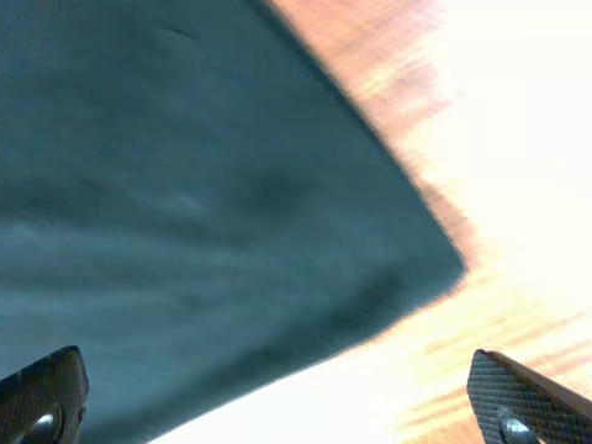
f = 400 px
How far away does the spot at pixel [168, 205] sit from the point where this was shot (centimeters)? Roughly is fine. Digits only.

13

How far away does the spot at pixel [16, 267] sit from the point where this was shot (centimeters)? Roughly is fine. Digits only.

14

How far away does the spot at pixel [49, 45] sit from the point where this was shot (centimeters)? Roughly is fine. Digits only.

10

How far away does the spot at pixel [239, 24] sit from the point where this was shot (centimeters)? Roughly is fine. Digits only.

10

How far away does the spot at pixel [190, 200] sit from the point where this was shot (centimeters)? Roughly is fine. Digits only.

13

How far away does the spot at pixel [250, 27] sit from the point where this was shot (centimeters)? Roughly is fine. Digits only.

10

